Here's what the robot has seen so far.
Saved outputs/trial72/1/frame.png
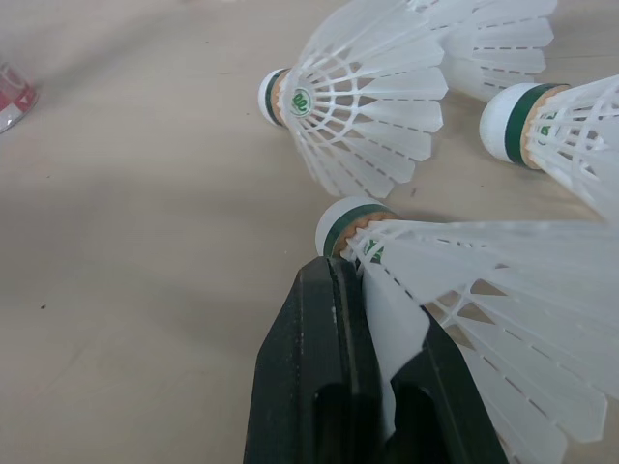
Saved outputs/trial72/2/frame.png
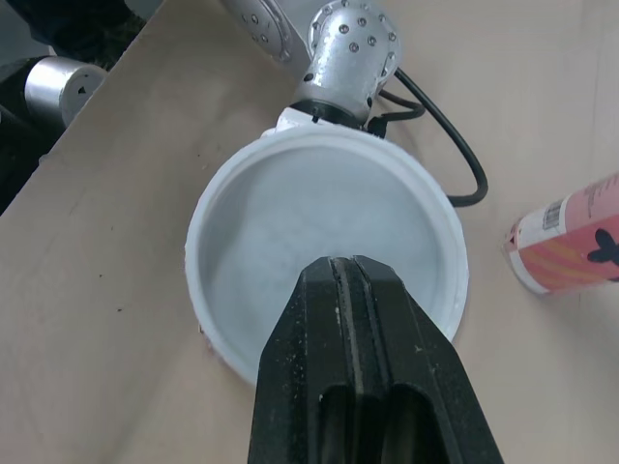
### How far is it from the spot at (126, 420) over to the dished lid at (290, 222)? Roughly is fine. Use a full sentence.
A straight line from the spot at (126, 420) to the dished lid at (290, 222) would be 6 inches long.

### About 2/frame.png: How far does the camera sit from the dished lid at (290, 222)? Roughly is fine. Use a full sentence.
In camera coordinates, the dished lid at (290, 222) has a depth of 4 inches.

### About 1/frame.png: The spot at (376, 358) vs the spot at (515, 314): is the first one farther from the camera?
no

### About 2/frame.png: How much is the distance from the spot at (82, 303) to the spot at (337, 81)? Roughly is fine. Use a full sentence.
The distance separating the spot at (82, 303) and the spot at (337, 81) is roughly 7 inches.

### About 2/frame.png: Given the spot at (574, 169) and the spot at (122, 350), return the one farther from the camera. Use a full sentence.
Of the spot at (574, 169) and the spot at (122, 350), the more remote from the camera is the spot at (574, 169).

